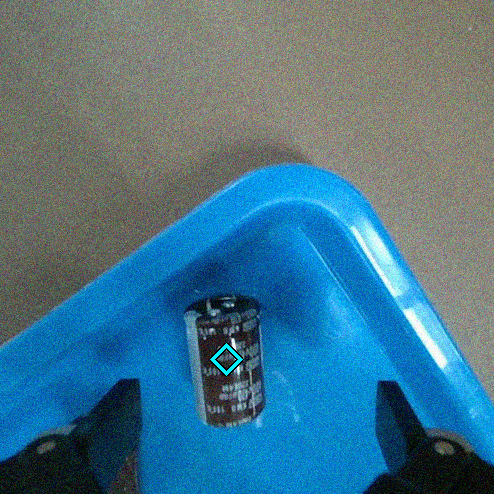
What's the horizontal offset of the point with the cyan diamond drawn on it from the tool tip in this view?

The off-center distance of the point with the cyan diamond drawn on it from the gripper centerline is 1.1 cm left.

